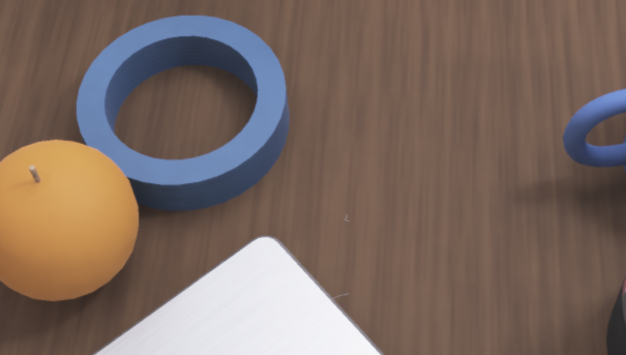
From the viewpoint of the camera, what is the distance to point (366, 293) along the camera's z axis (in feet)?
1.678

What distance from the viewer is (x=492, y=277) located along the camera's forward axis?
0.512m

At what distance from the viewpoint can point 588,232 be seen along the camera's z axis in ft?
1.713

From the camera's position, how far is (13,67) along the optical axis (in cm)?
59.4

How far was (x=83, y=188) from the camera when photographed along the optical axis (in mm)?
476

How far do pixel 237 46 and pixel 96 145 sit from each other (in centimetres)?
8.8

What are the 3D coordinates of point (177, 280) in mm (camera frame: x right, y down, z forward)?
(-63, 48, 520)

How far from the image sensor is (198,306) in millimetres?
499

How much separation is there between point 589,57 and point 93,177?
0.264 m

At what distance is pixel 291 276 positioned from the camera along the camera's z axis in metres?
0.505

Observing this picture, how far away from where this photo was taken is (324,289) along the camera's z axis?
50.3 centimetres

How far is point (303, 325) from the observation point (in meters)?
0.492

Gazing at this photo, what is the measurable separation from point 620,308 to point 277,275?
5.91 inches

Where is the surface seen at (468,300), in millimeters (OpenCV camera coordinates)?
(71, 56, 507)

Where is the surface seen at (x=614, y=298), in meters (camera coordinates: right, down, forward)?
(0.136, 0.055, 0.503)
